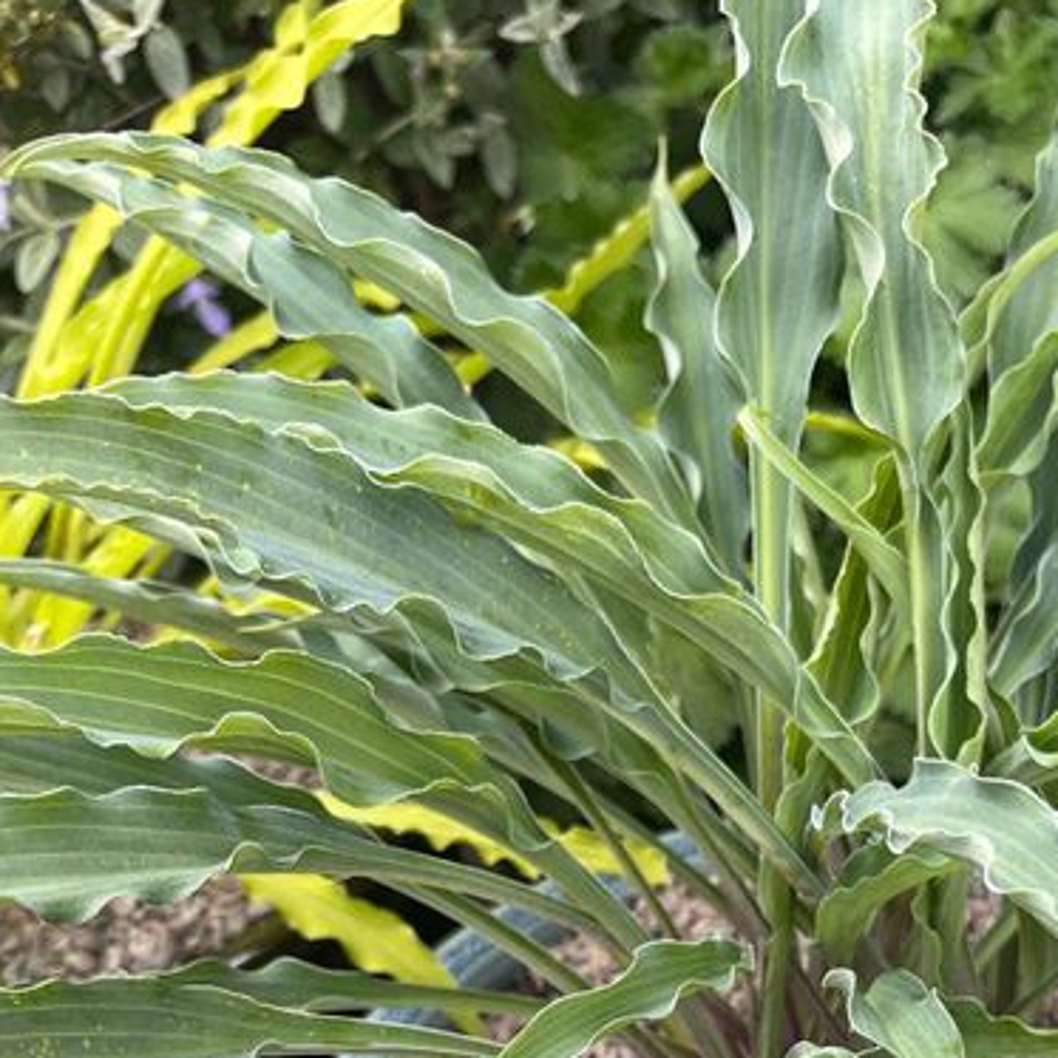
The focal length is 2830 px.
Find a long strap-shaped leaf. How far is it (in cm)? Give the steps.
Pixel: (531, 523)
Opposite edges: (129, 381), (866, 755)
Size in the image = √((866 - 129)² + (755 - 381)²) = 826 px
Real size ≈ 19.3 cm
Distance = focal length × real size / size in the image = 2830 × 19.3 / 826 = 66.1 cm
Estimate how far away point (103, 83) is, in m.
0.985
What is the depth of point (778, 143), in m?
0.726
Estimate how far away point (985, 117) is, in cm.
94.1
